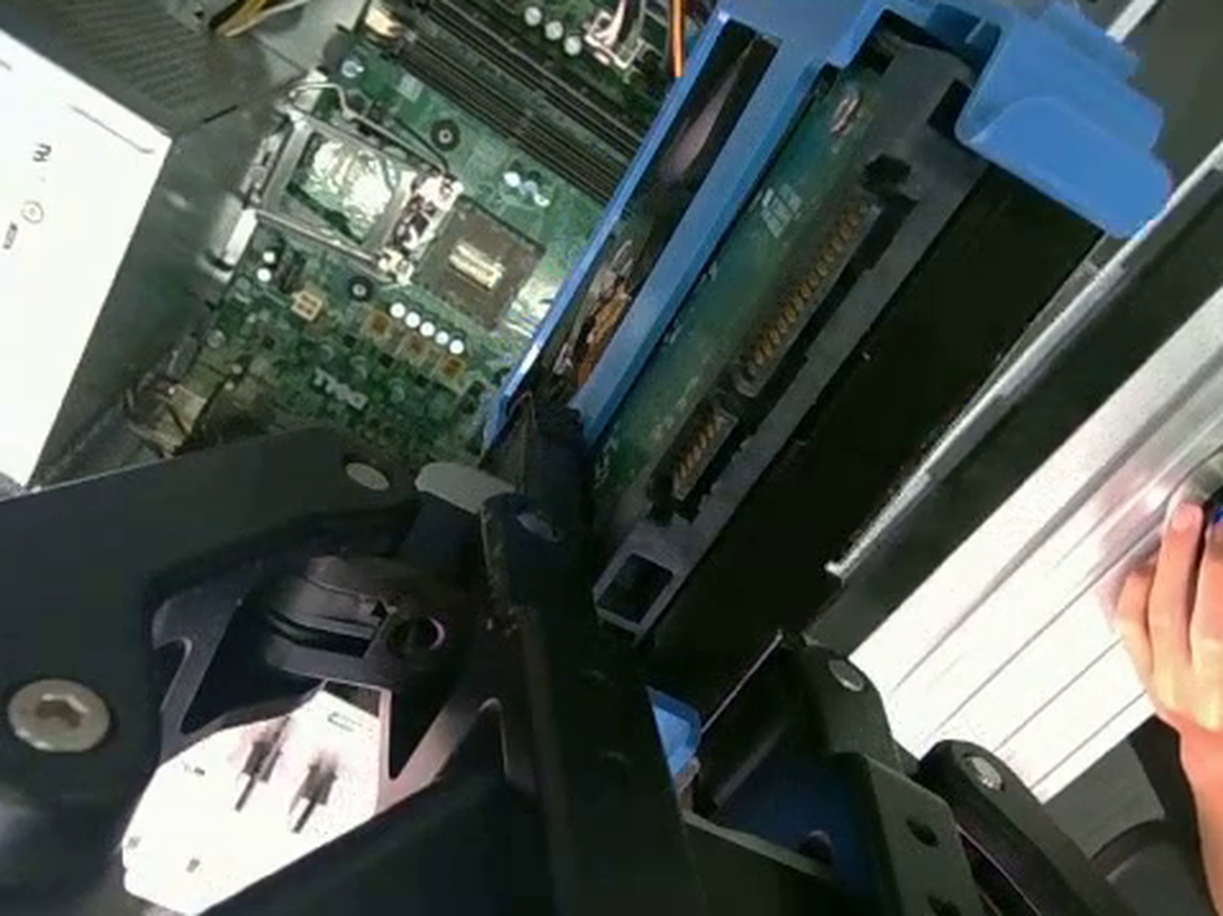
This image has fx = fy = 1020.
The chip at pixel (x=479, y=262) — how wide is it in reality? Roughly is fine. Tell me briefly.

Close to 0.04 m.

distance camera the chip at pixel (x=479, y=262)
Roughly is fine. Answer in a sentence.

That's 0.43 m.

